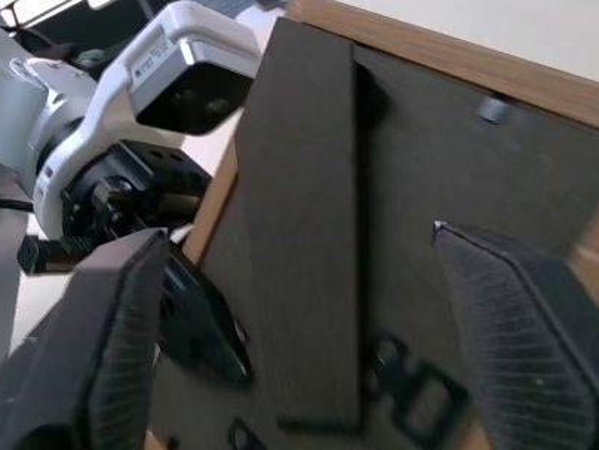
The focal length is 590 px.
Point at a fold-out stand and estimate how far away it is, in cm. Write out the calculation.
Location: (315, 235)
Edge pixels: (294, 22), (302, 428)
Span in pixels = √((302 − 294)² + (428 − 22)²) = 406 px
Real span ≈ 12.7 cm
Depth = focal length × real span / span in pixels = 590 × 12.7 / 406 = 18.5 cm
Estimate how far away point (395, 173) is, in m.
0.167
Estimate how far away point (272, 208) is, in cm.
18.6
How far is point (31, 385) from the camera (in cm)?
6.3
